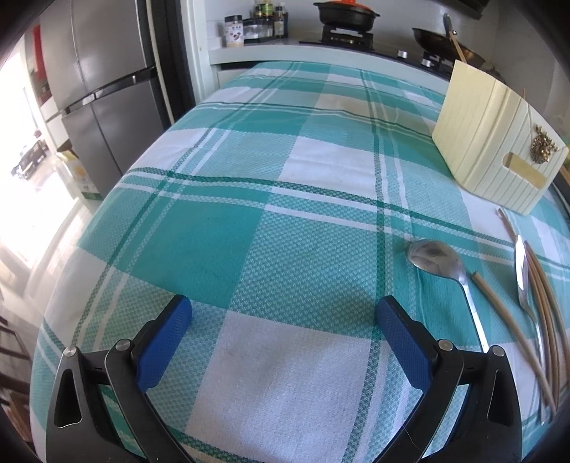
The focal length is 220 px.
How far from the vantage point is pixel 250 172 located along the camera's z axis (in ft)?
0.567

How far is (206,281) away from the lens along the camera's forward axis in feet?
0.388

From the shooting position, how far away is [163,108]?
0.561 m

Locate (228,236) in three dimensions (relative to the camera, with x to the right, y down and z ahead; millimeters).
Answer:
(-34, 0, 136)

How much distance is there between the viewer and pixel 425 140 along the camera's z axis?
225 mm

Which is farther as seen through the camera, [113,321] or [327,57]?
[327,57]

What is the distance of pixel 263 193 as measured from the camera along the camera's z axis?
0.519 ft

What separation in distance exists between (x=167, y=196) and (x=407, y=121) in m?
0.320

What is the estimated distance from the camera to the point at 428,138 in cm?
23.1

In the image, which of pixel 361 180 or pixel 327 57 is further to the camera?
pixel 327 57

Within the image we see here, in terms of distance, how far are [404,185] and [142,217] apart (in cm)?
21.9

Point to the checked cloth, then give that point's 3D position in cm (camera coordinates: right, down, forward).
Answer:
(249, 221), at (-2.2, -1.0, 14.3)

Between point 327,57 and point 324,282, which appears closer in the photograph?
point 324,282

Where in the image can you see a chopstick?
[509, 317]

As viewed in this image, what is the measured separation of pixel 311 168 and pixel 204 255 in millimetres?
109

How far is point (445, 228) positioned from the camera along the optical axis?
0.140m

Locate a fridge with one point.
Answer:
[96,89]

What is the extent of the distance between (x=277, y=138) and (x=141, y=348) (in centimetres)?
20.5

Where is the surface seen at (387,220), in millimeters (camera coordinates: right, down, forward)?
(74, -11, 144)

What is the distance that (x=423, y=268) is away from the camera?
113mm
